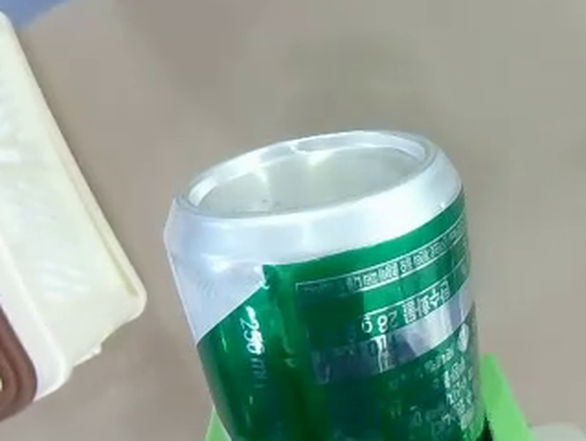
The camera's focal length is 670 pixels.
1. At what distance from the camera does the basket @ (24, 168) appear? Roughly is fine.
378 mm
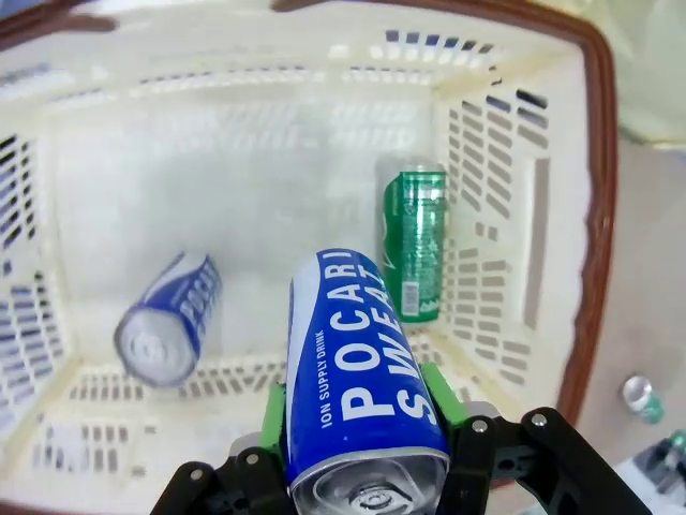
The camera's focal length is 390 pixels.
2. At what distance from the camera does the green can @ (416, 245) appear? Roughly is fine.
310 mm
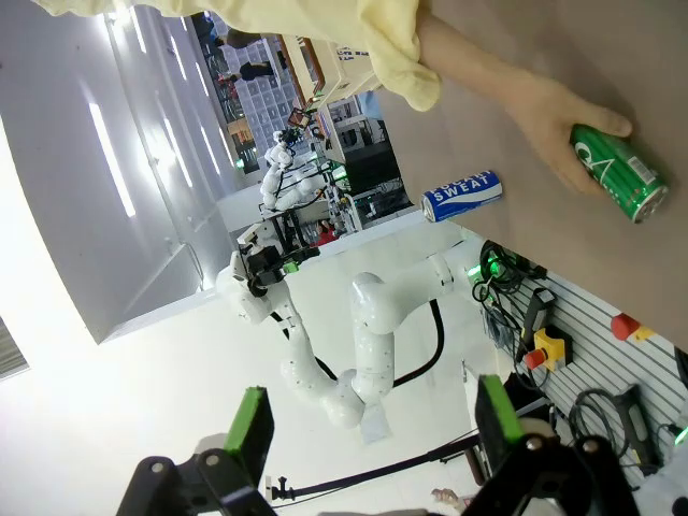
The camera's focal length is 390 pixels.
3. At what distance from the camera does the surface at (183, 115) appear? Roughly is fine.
4798 mm
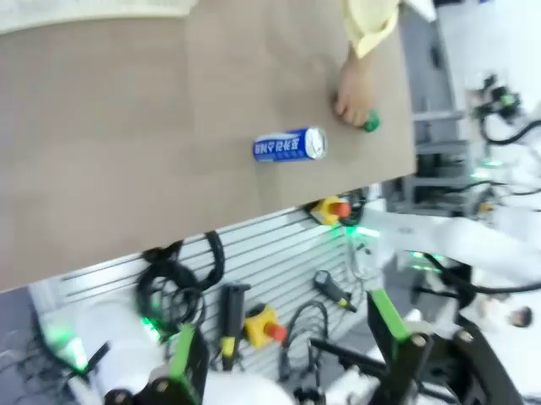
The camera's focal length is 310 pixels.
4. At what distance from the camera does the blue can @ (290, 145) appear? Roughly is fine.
467 mm
